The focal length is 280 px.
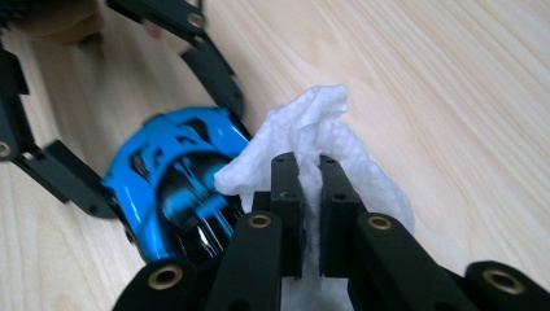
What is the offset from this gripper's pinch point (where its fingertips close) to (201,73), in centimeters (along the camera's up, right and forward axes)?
(4.6, -4.4, 2.2)

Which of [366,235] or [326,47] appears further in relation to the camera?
[326,47]

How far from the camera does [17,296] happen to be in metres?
0.12

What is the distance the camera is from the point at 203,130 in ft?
0.43

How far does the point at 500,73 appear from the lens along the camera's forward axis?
17.8 cm

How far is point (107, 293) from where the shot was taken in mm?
123

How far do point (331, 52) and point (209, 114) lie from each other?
0.307 ft

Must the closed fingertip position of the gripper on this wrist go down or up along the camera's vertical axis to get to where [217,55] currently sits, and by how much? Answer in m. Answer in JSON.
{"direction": "up", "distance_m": 0.053}

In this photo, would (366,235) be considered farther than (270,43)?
No

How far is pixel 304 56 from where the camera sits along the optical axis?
0.18m

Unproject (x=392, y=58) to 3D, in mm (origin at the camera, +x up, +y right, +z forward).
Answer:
(62, 75, 180)

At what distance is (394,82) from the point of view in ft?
0.57

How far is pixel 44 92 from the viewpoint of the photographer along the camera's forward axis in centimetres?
16.2

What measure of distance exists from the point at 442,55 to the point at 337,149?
142 mm

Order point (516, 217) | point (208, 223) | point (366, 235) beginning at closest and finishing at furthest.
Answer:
point (366, 235) < point (208, 223) < point (516, 217)

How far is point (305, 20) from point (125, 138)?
0.448 ft

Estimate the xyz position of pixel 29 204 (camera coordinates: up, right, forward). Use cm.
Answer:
(-2.4, -12.0, 13.7)

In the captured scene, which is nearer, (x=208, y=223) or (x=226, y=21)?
(x=208, y=223)

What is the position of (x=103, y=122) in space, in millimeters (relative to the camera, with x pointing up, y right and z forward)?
(18, -95, 156)

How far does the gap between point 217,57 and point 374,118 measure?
93mm

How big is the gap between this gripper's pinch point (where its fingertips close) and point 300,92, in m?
0.07

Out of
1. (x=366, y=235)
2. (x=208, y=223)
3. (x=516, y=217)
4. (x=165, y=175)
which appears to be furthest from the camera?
(x=516, y=217)

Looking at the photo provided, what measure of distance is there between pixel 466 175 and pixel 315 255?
11.7 cm

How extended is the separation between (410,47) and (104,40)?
198 millimetres

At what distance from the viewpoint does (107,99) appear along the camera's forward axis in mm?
162

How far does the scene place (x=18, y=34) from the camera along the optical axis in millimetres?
178

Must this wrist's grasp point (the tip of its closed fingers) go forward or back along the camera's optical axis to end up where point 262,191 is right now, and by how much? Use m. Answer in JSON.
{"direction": "back", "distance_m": 0.029}
